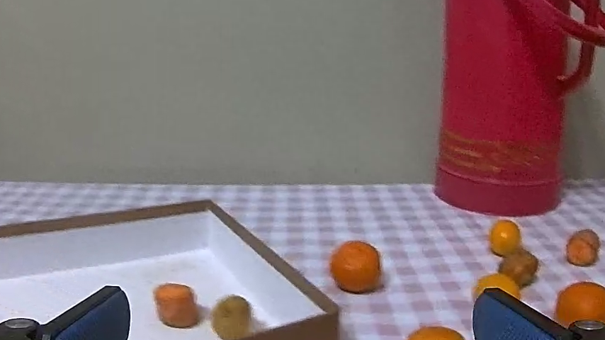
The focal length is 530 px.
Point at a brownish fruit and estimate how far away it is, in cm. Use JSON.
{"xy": [230, 316], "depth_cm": 31.0}
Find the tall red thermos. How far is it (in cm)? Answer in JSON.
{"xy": [509, 58], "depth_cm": 50.5}
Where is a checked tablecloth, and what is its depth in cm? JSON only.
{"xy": [374, 200], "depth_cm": 59.5}
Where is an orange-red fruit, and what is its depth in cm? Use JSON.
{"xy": [176, 304], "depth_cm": 32.6}
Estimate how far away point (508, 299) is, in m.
0.13
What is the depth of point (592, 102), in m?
0.66
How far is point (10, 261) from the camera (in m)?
0.37
